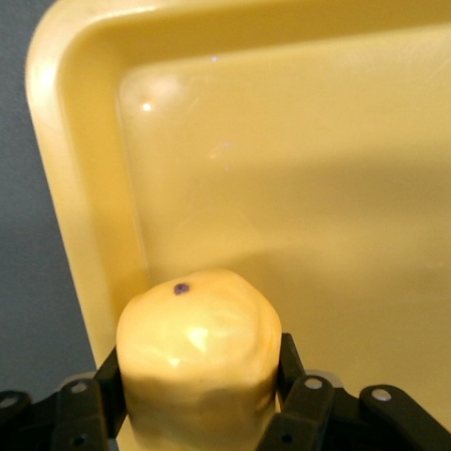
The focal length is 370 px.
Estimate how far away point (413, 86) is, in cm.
15.8
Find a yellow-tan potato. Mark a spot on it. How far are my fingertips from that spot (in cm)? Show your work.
Where the fingertips would meet: at (207, 367), depth ≈ 16.4 cm
Yellow-tan potato: at (198, 352), depth ≈ 12.0 cm
Ahead = object depth - fingertip depth = 12.0 - 16.4 = -4.4 cm
Right of the fingertips ≈ 0.0 cm
Down from the fingertips ≈ -2.2 cm
Distance = √(ahead² + right² + down²) = √((-4.4)² + 0.0² + (-2.2)²) = 4.9 cm
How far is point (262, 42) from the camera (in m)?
0.152
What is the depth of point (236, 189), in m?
0.171
